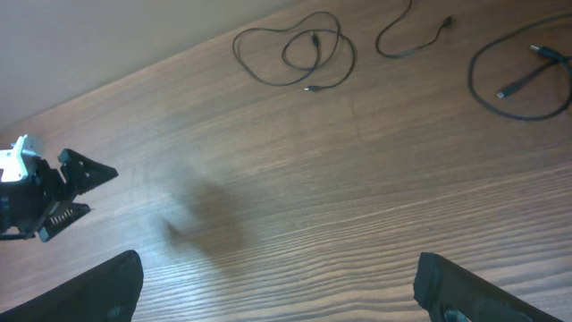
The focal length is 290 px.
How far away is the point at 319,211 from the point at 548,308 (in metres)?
0.303

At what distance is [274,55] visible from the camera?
629 mm

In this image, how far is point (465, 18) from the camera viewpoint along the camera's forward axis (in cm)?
52.1

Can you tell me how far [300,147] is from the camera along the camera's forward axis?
52.7 cm

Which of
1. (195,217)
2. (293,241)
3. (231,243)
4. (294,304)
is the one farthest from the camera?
(195,217)

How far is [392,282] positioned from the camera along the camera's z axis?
40.5 cm

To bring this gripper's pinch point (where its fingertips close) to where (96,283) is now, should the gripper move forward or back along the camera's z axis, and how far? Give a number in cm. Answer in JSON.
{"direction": "back", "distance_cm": 2.4}

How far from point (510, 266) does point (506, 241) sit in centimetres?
3.0

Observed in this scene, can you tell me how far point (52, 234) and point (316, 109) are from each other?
18.49 inches

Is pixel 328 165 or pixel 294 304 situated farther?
pixel 328 165

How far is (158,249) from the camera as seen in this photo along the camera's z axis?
1.765 ft

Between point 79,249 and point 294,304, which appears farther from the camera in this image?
point 79,249

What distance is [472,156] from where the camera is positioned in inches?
17.03

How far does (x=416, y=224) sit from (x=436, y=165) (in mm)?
99

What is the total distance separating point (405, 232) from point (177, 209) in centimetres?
40.6

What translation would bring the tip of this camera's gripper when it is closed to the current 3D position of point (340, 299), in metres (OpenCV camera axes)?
(0.082, 0.166, 0.322)

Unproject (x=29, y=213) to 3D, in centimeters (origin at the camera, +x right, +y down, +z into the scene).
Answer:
(-32.0, 6.7, 36.3)

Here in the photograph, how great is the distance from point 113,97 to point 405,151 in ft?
2.327

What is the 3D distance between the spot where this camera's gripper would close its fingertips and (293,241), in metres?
0.386

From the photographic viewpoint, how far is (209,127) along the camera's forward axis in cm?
60.9

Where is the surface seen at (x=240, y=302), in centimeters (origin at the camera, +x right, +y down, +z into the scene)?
(-6.7, 22.6, 45.8)

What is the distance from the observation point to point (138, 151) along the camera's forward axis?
64.6 cm

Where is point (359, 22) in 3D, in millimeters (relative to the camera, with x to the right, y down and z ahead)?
(157, -281, 590)

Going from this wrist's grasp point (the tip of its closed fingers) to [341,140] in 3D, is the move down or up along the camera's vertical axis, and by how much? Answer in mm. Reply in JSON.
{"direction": "up", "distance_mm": 69}

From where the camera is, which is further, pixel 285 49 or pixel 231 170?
pixel 285 49

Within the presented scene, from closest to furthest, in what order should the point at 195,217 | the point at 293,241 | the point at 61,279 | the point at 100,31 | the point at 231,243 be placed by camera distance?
the point at 293,241 < the point at 231,243 < the point at 195,217 < the point at 61,279 < the point at 100,31

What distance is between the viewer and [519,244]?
0.376 m
